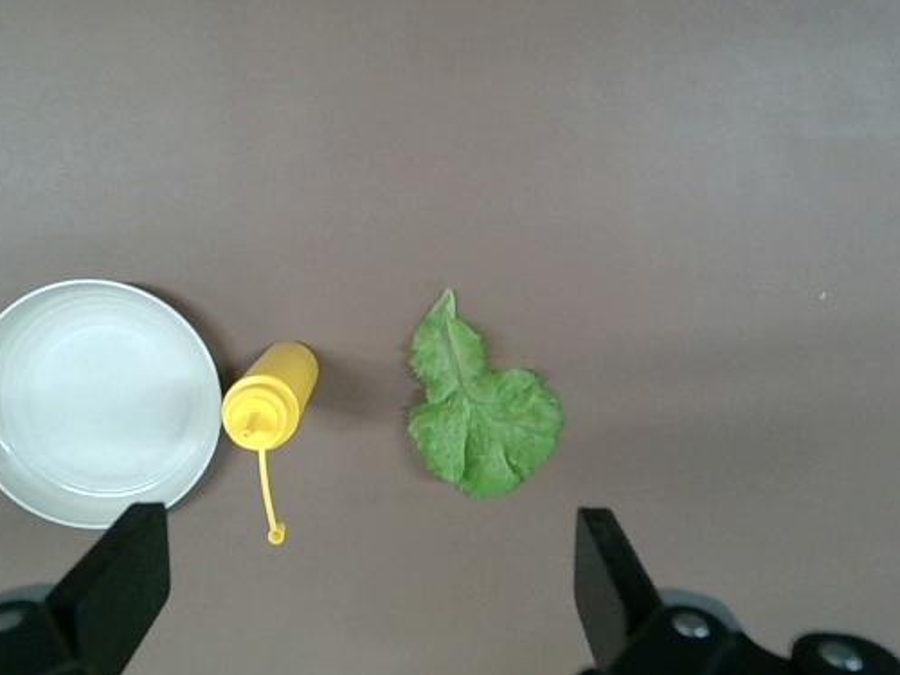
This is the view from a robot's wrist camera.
### Looking at this photo, what's the depth of the lettuce leaf at (x=477, y=418) (millimeters)? Digits only.
565

### Give me the side offset to the lettuce leaf at (x=477, y=418), measured from the fingertips. I need it in millimeters.
58 to the right

